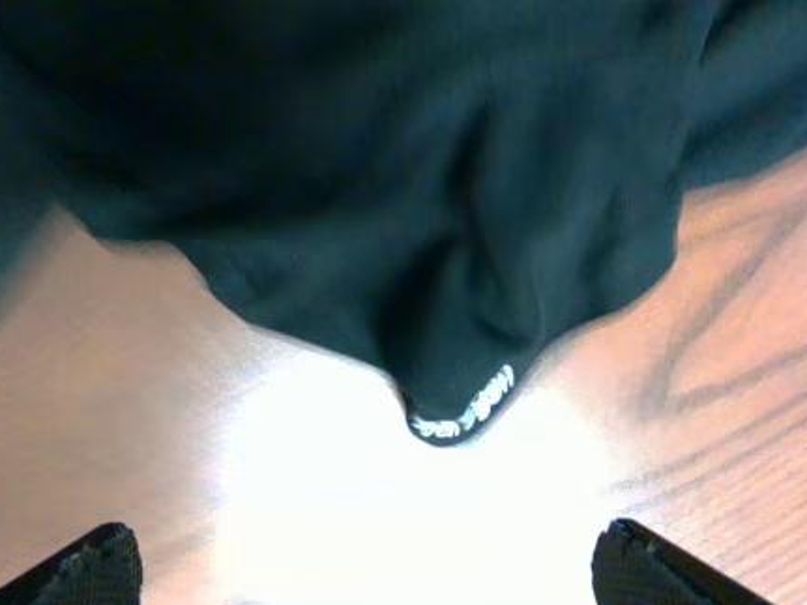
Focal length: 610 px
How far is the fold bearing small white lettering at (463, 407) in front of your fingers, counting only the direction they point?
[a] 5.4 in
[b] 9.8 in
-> a
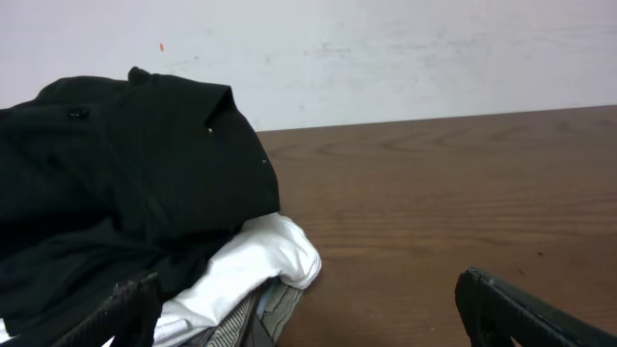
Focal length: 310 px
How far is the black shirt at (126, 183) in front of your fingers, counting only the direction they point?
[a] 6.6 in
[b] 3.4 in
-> b
